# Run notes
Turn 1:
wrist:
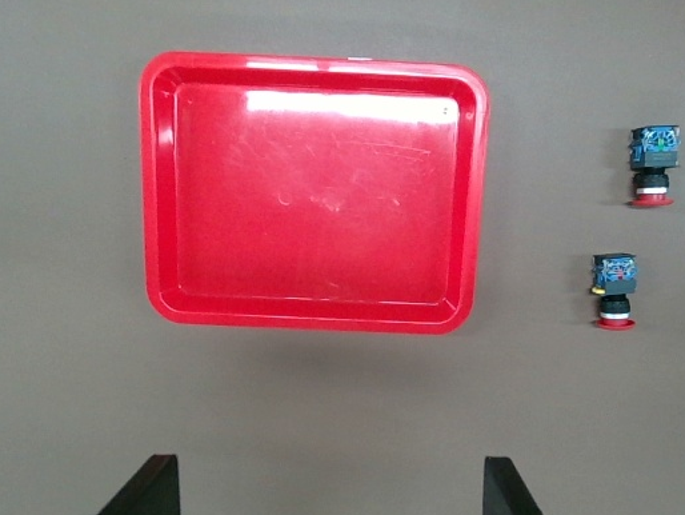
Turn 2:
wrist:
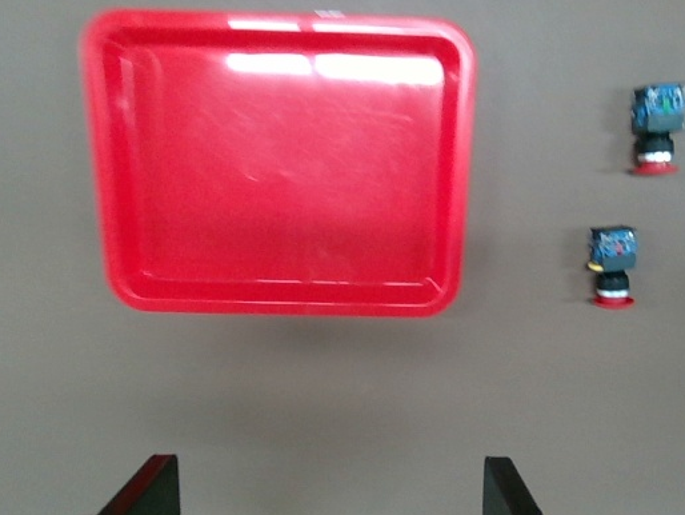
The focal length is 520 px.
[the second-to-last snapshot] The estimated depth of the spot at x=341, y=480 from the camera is five hundred eighty-seven millimetres.
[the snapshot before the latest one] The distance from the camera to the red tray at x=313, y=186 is five hundred thirty-one millimetres.
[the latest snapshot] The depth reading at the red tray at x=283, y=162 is four hundred eighty-six millimetres.
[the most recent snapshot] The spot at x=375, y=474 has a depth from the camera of five hundred sixty-six millimetres.
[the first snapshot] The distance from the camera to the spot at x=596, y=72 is five hundred five millimetres.
